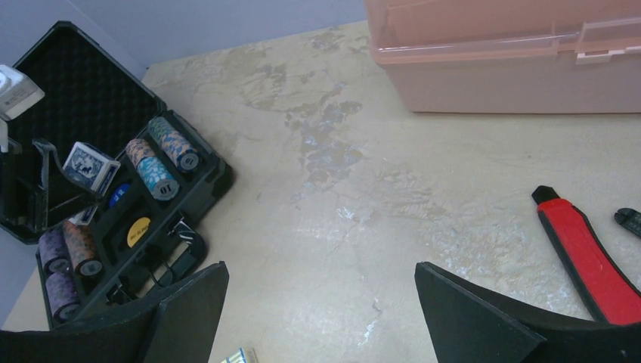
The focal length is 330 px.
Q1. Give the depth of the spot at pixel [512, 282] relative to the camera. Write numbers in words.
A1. thirty centimetres

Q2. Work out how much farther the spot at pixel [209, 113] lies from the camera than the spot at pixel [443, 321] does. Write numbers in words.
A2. fifty centimetres

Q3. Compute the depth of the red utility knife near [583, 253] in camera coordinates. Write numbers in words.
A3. twenty-seven centimetres

